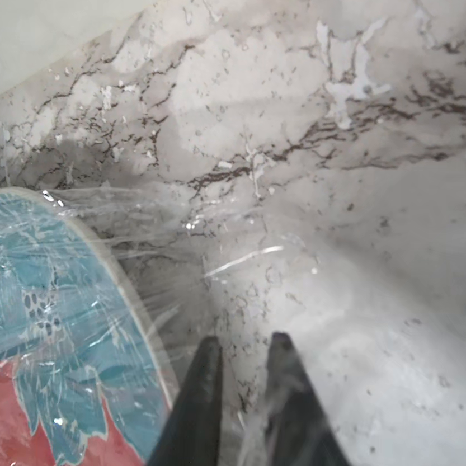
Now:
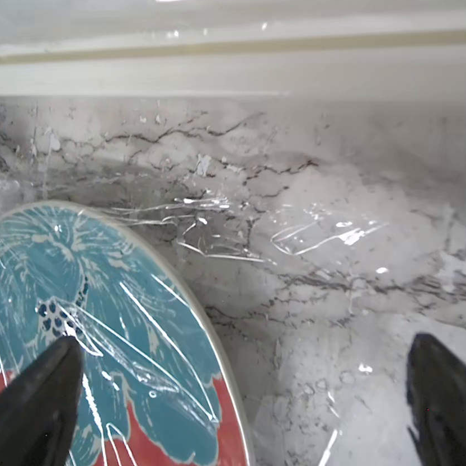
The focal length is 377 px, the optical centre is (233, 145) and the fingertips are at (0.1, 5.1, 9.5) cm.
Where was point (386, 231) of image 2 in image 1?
[269, 87]
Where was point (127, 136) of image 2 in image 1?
[49, 99]
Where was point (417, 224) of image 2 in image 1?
[296, 63]
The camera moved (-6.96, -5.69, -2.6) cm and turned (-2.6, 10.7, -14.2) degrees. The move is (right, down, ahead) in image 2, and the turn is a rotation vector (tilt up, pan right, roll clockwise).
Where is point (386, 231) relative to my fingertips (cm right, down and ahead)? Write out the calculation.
Match in image 1: (269, 87)
Lens distortion: small
Without the rotation = (269, 87) rotated by (2.6, -10.7, 14.2) degrees = (214, 72)
Disparity in x = 214 - 386 = -172 px
Pixels from centre = 214 - 233 = -19 px
Depth = (focal length * move right - pixels from centre * move ahead) / disparity = (377 * (-6.96) - (-19) * (-2.6)) / (-172) = (-2623.92 - 49.4) / (-172) = -2673.32 / (-172) = 15.5 cm
Right of the camera ~ 6.3 cm
Down from the camera ~ 3.3 cm
From the fingertips = (right, down, depth) - fingertips = (6.3, 3.3, 15.5) - (0.1, 5.1, 9.5) = (6.2, -1.8, 6.0) cm
If I closed now, would that point be between the fingertips? no
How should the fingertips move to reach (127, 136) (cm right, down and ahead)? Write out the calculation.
Match in image 1: (49, 99)
Lens distortion: small
Without the rotation = (49, 99) rotated by (2.6, -10.7, 14.2) degrees = (-27, 16)
Disparity in x = -27 - 127 = -154 px
Pixels from centre = -27 - 233 = -260 px
Depth = (focal length * move right - pixels from centre * move ahead) / disparity = (377 * (-6.96) - (-260) * (-2.6)) / (-154) = (-2623.92 - 676) / (-154) = -3299.92 / (-154) = 21.4 cm
Right of the camera = (x - centre x) * depth / focal length = (127 - 233) * 21.4 / 377 = -6.0 cm
Down from the camera = (y - centre y) * depth / focal length = (136 - 145) * 21.4 / 377 = -0.5 cm
From the fingertips = (right, down, depth) - fingertips = (-6.0, -0.5, 21.4) - (0.1, 5.1, 9.5) = (-6.1, -5.6, 11.9) cm
If I closed now, would that point be between the fingertips? no
